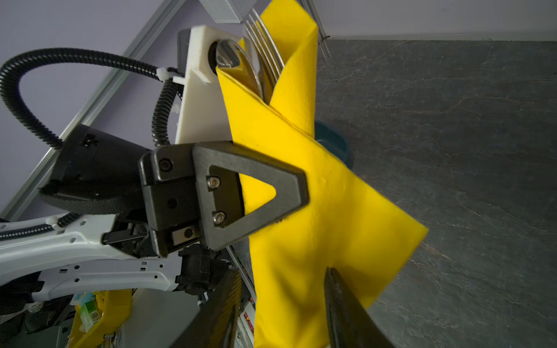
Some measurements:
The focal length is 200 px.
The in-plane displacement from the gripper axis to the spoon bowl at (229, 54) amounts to 0.029m to the left and 0.091m up.
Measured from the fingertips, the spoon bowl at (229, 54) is 0.119m away.
